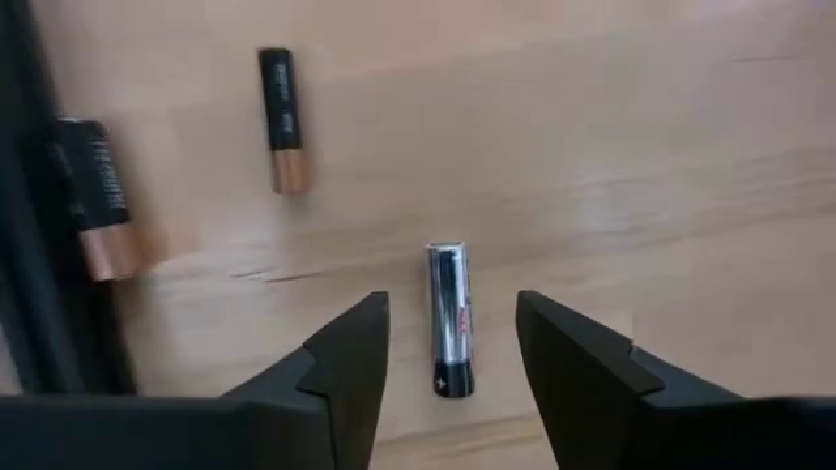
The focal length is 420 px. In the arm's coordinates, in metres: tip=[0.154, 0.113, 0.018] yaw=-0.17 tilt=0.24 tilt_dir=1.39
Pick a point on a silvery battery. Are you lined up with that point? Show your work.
Silvery battery: pixel (447, 320)
Where the gripper would land: (453, 292)
Error right in the picture ≈ -0.002 m
Error up in the picture ≈ -0.010 m
Picture right, in the arm's axes = (cos(yaw), sin(yaw)) = (cos(-0.17), sin(-0.17)) = (0.986, -0.169)
Picture up, in the arm's axes = (-sin(yaw), cos(yaw)) = (0.169, 0.986)
Move = error right × picture right + error up × picture up = -0.002 × (0.986, -0.169) + (-0.010) × (0.169, 0.986) = (-0.004, -0.010) m
Goal = tip + move = (0.154, 0.113) + (-0.004, -0.010) = (0.150, 0.103) m
Distance to move = √((-0.004)² + (-0.010)²) = 0.011 m
Lined up (within 0.02 m)? 0.011 < 0.02, so yes
